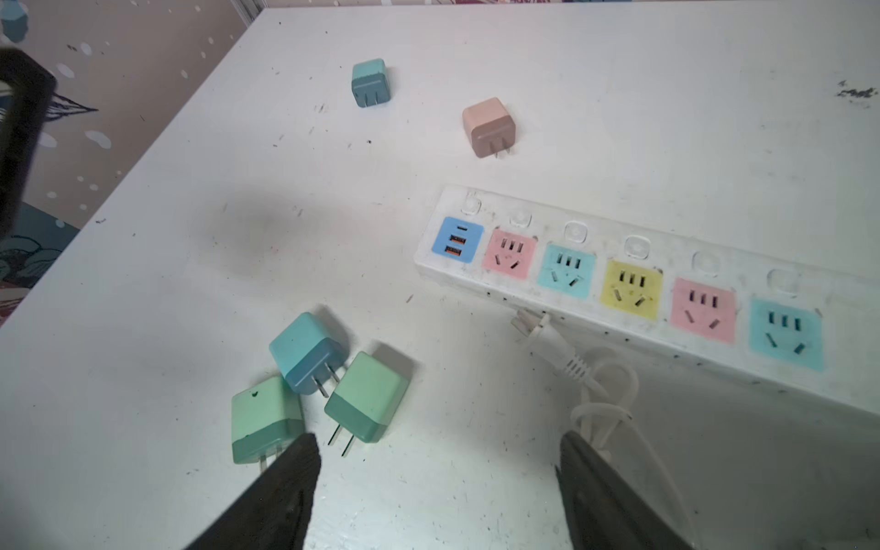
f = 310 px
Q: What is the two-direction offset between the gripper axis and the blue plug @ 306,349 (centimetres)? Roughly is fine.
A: 10 left, 7 down
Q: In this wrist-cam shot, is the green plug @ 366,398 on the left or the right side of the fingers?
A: left
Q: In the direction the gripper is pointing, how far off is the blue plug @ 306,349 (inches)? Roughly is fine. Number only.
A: 5
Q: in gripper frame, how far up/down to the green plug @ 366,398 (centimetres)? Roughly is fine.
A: 8 down
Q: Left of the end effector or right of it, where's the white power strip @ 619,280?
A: right
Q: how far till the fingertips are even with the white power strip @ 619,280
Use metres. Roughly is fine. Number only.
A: 0.12
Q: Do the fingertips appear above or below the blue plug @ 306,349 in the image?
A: below
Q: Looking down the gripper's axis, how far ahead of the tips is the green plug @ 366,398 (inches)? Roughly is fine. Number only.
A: 4
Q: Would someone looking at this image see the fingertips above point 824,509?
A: yes
